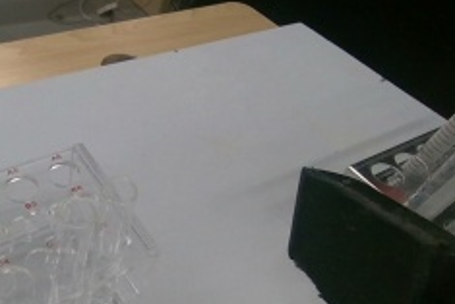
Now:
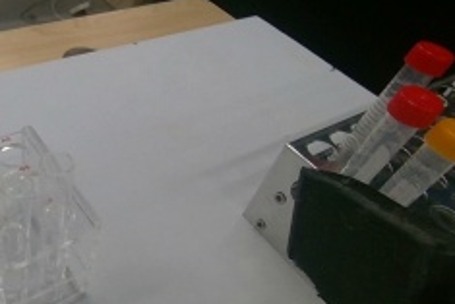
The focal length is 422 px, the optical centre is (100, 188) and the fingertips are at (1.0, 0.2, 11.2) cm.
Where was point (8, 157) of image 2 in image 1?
[59, 176]
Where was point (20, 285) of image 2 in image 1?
out of view
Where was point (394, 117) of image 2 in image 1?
out of view
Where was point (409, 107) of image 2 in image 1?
out of view
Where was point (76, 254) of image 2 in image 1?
[127, 279]
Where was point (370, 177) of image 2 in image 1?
[444, 205]
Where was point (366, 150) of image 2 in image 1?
[441, 177]
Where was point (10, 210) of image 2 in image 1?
[63, 233]
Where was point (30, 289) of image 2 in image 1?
out of view
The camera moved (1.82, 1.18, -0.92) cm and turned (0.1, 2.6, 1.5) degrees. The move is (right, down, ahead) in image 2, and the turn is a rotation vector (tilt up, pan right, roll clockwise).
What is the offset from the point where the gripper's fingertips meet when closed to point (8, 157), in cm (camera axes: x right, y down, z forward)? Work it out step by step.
In image 1: (59, 176)
Lens distortion: small
Corrected for the turn = (59, 176) rotated by (-0.1, -2.6, -1.5) degrees = (39, 178)
Shift in x = 39 − 8 = 31 px
Pixels from centre = 39 − 100 = -61 px
Depth = (focal length × move right − pixels from centre × move ahead) ÷ shift = (422 × 1.82 − (-61) × (-0.92)) ÷ 31 = (768.04 − 56.12) ÷ 31 = 711.92 ÷ 31 = 23.0 cm
Right of the camera = (x − centre x) × depth ÷ focal length = (8 − 100) × 23.0 ÷ 422 = -5.0 cm
Down from the camera = (y − centre y) × depth ÷ focal length = (157 − 188) × 23.0 ÷ 422 = -1.7 cm
Offset = (right, down, depth) − fingertips = (-5.0, -1.7, 23.0) − (1.0, 0.2, 11.2) = (-6.0, -1.9, 11.8) cm
Between the fingers? no
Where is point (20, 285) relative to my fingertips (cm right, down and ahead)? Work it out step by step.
In image 1: out of view, so can't triangulate
Depth by eye ≈ 21.8 cm
Right of the camera = (x − centre x) × depth ÷ focal length = (20 − 100) × 21.8 ÷ 422 = -4.1 cm
Down from the camera = (y − centre y) × depth ÷ focal length = (285 − 188) × 21.8 ÷ 422 = 5.0 cm
Offset = (right, down, depth) − fingertips = (-4.1, 5.0, 21.8) − (1.0, 0.2, 11.2) = (-5.1, 4.8, 10.6) cm
Between the fingers? no
